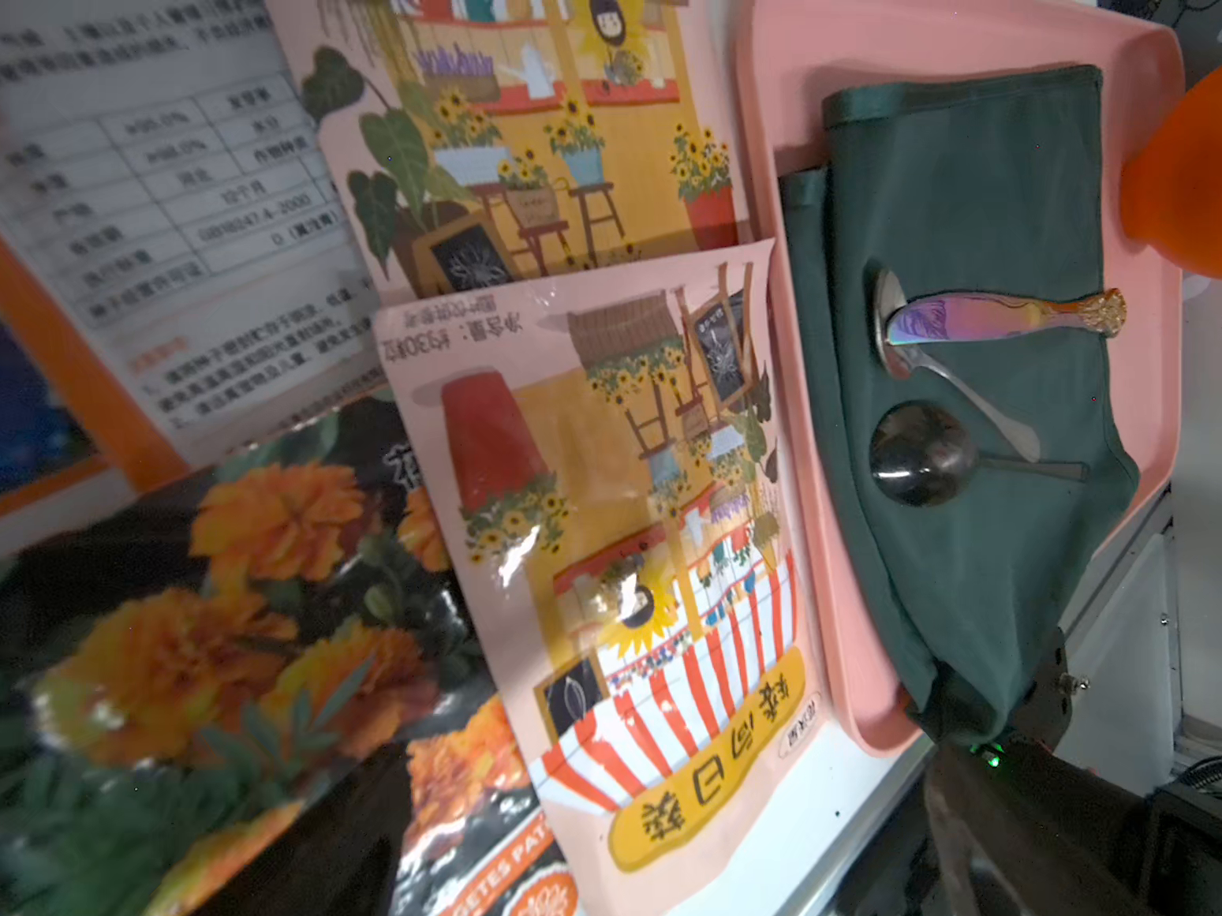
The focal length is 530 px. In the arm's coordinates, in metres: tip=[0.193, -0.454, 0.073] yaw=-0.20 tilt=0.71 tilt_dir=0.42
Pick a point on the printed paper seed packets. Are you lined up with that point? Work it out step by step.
Printed paper seed packets: pixel (626, 558)
Going straight down, the gripper lands at: (561, 663)
Error right in the picture ~ 0.018 m
Error up in the picture ~ 0.023 m
Picture right, in the arm's axes = (cos(yaw), sin(yaw)) = (cos(-0.20), sin(-0.20)) = (0.980, -0.199)
Picture up, in the arm's axes = (-sin(yaw), cos(yaw)) = (0.199, 0.980)
Move = error right * picture right + error up * picture up = 0.018 * (0.980, -0.199) + 0.023 * (0.199, 0.980) = (0.022, 0.019) m
Goal = tip + move = (0.193, -0.454) + (0.022, 0.019) = (0.215, -0.435) m
Distance to move = sqrt(0.022**2 + 0.019**2) = 0.029 m
Lined up (within 0.02 m)? 0.029 >= 0.02, so no
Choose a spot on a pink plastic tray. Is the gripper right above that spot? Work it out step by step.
Pink plastic tray: pixel (783, 82)
Going straight down, the gripper lands at: (561, 663)
Error right in the picture ~ 0.077 m
Error up in the picture ~ 0.155 m
Picture right, in the arm's axes = (cos(yaw), sin(yaw)) = (cos(-0.20), sin(-0.20)) = (0.980, -0.199)
Picture up, in the arm's axes = (-sin(yaw), cos(yaw)) = (0.199, 0.980)
Move = error right * picture right + error up * picture up = 0.077 * (0.980, -0.199) + 0.155 * (0.199, 0.980) = (0.106, 0.137) m
Goal = tip + move = (0.193, -0.454) + (0.106, 0.137) = (0.299, -0.317) m
Distance to move = sqrt(0.106**2 + 0.137**2) = 0.173 m
Lined up (within 0.02 m)? 0.173 >= 0.02, so no
